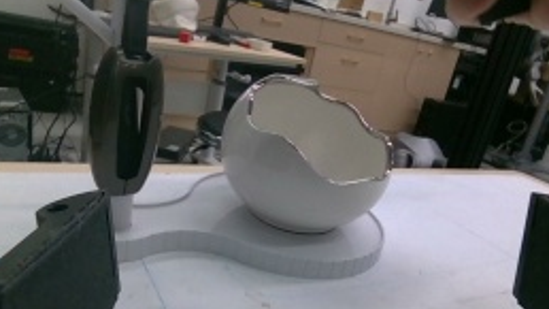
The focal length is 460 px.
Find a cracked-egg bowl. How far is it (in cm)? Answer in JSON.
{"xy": [303, 160], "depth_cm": 31.0}
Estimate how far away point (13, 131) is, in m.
1.544
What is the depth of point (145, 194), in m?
0.374
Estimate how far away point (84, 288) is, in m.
0.079
